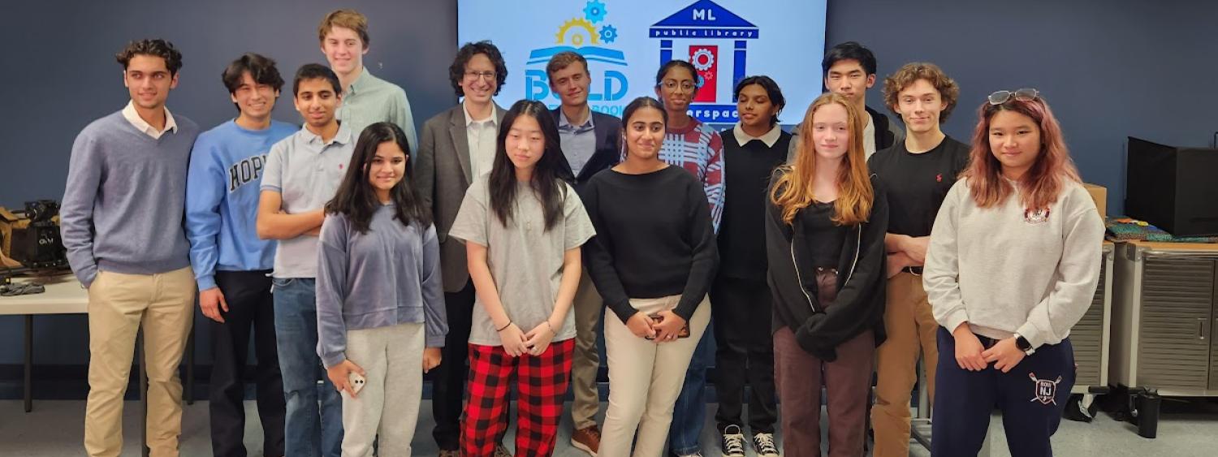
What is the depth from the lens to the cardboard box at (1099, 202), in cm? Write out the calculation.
Edges: (1086, 183), (1106, 219)
True size across the line of sight: about 17.0 cm
Size in the image = sqrt((1106 - 1086)^2 + (219 - 183)^2) = 41 px
Focal length: about 950 px
Depth = focal length * true size / size in the image = 950 * 17.0 / 41 = 393.9 cm
